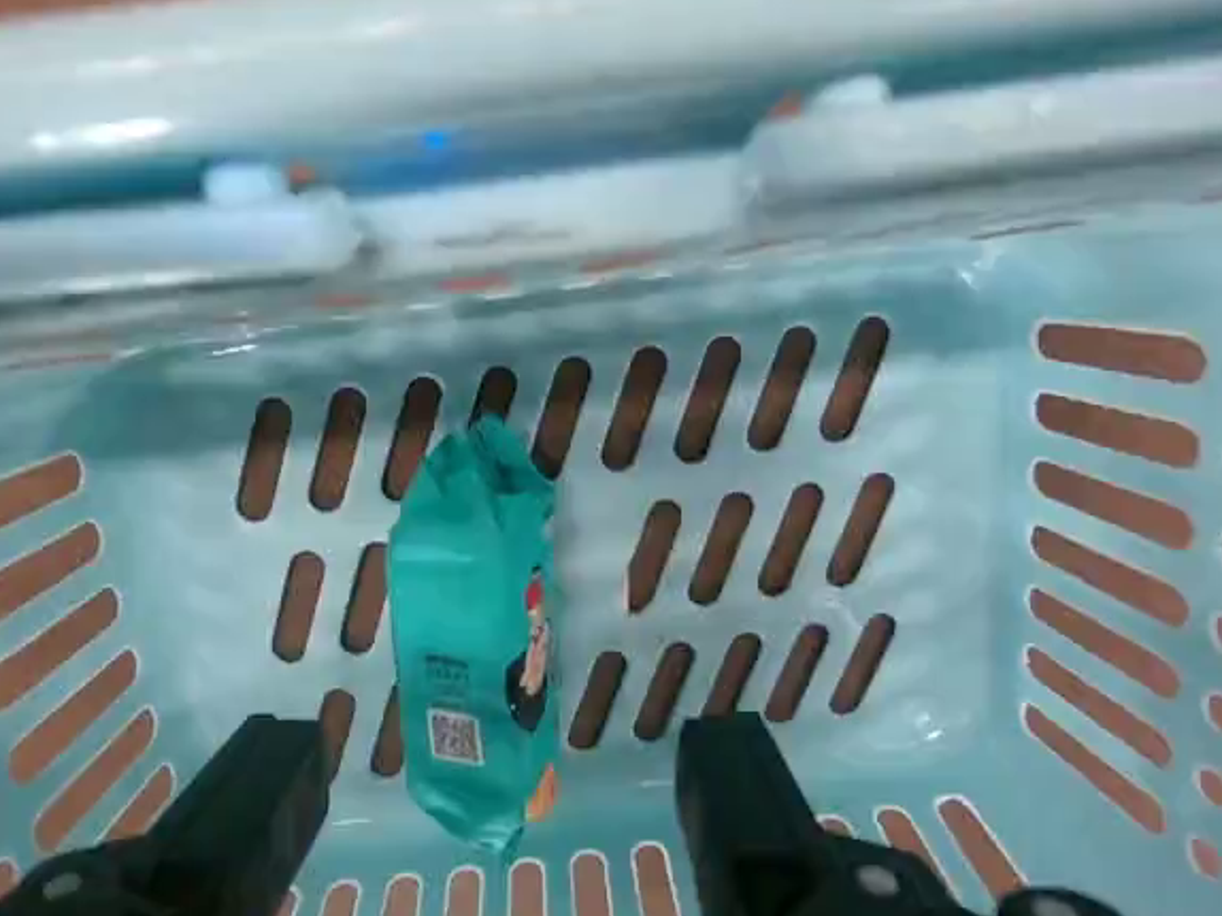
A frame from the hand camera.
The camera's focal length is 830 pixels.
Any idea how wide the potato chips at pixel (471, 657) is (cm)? 4.0 centimetres.
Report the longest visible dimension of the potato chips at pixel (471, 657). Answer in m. 0.115 metres.
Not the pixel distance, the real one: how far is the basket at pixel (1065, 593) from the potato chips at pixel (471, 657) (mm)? 163 millimetres.
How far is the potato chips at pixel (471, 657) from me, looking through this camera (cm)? 21.0 centimetres.
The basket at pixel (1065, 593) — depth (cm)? 22.5 centimetres.
